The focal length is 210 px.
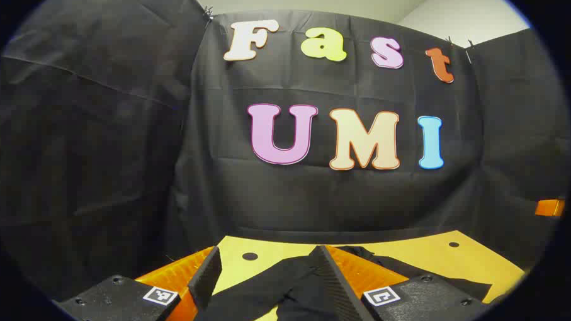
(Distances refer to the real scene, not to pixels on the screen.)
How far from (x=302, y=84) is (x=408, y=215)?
848 mm

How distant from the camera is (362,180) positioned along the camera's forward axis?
80.0 cm

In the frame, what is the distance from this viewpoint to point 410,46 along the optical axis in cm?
76.9

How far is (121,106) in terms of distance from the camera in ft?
1.398

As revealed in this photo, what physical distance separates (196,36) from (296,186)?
1.002 m

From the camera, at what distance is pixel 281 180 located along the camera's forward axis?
2.770 feet

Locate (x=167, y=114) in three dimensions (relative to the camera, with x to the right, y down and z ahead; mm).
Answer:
(-481, -210, 696)

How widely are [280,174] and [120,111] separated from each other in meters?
0.670

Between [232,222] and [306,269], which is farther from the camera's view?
[232,222]

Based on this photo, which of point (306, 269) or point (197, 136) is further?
point (197, 136)

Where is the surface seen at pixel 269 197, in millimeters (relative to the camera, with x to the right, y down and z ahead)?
(-70, 185, 850)

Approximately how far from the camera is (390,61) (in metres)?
0.791

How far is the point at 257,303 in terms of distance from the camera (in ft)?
1.105

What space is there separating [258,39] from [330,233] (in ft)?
3.628

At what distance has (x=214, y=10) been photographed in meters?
0.812

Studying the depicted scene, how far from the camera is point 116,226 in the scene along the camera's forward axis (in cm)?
41.0

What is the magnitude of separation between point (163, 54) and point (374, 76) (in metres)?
0.928

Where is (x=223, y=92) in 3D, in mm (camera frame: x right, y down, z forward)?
(-286, -362, 850)

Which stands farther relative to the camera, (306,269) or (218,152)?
(218,152)

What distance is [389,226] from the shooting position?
0.797 metres

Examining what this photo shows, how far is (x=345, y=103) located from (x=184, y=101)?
741mm
